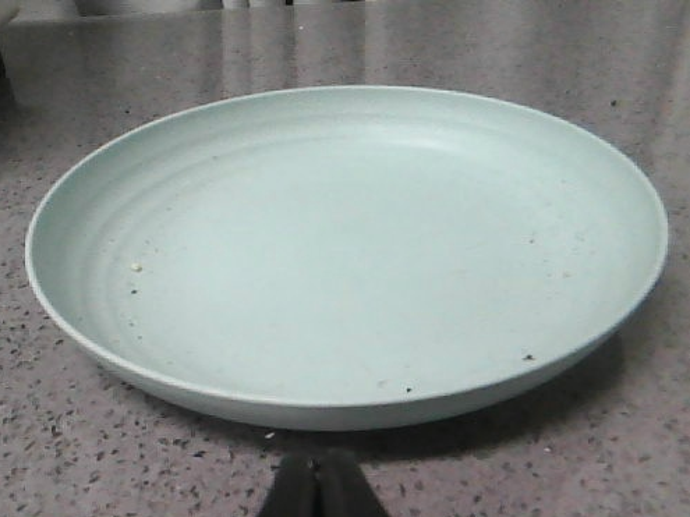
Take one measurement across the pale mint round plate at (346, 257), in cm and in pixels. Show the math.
Real span ≈ 18.0 cm
Edges: (27, 257), (664, 257)
Span in pixels = 664 - 27 = 637 px
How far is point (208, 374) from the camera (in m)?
0.196
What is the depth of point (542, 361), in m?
0.158
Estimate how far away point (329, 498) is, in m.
0.096
